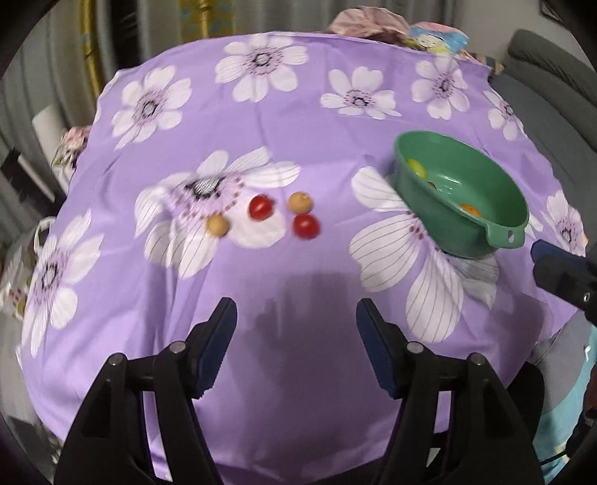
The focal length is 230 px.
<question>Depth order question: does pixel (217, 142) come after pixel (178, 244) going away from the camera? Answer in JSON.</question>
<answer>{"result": true}</answer>
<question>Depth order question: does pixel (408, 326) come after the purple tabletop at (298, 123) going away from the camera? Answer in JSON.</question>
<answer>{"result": false}</answer>
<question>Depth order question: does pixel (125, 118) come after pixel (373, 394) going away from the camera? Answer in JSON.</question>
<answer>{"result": true}</answer>
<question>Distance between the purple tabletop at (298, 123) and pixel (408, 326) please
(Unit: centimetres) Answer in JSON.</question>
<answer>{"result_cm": 42.3}</answer>
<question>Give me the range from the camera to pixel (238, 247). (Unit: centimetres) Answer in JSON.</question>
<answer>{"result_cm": 24.0}</answer>
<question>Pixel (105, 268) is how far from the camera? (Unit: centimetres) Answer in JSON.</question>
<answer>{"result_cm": 21.1}</answer>
